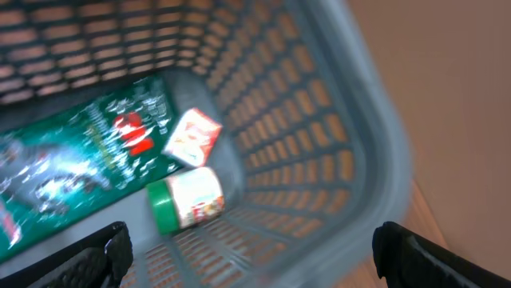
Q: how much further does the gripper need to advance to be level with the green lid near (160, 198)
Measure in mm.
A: approximately 173 mm
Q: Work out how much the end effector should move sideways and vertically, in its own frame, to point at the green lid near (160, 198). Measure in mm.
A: 112 mm left, 118 mm down
